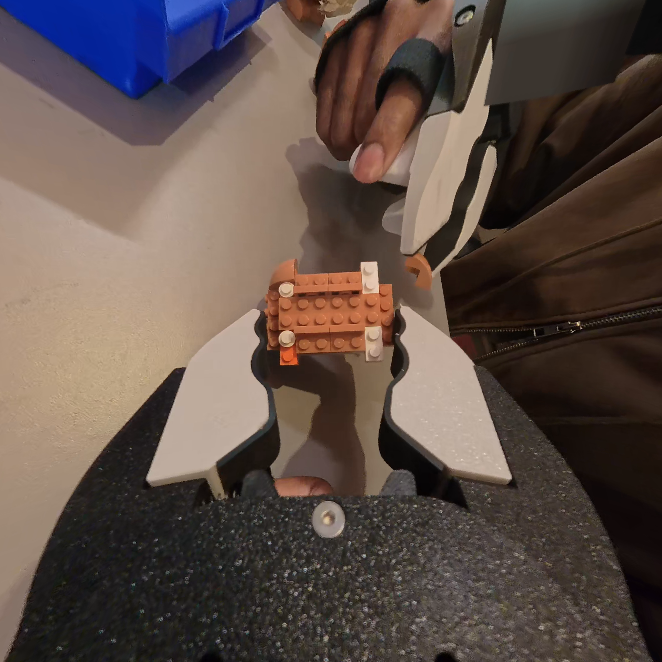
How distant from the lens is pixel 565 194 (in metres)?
0.271

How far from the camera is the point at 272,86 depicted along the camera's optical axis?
9.60 inches

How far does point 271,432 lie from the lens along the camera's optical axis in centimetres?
7.2

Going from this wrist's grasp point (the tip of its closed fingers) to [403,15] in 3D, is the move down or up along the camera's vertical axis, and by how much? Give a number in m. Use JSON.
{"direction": "up", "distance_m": 0.150}

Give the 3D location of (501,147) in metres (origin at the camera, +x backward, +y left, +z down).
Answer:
(-0.170, -0.105, -0.113)

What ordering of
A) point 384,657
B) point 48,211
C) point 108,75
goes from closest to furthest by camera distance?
point 384,657
point 48,211
point 108,75

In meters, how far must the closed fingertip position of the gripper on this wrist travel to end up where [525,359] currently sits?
0.217

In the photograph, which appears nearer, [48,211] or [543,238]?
[48,211]

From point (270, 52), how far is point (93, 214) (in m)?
0.251

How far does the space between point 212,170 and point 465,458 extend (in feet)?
0.668

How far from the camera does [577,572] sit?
0.047 m

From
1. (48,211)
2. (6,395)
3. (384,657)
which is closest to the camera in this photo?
(384,657)

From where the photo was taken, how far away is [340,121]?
17.2cm

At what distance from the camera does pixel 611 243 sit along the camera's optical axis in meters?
0.221

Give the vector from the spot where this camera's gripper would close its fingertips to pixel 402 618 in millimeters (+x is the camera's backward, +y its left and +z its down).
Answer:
(105, -11, 50)

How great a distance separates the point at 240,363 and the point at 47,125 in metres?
0.156

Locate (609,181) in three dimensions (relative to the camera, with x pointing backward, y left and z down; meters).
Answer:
(-0.224, -0.224, -0.120)

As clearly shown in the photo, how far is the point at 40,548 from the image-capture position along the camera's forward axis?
8.9 centimetres

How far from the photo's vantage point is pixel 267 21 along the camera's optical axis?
0.277 metres

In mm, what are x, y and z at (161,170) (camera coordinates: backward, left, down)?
(-158, 96, -91)

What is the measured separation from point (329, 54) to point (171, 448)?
0.753ft

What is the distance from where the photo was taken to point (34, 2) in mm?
131

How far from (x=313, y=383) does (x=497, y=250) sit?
244 mm

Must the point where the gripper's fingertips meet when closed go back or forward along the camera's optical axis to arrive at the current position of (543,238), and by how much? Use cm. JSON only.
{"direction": "forward", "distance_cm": 10.9}

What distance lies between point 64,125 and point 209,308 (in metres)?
0.112

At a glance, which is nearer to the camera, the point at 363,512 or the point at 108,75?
the point at 363,512

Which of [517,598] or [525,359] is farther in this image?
[525,359]
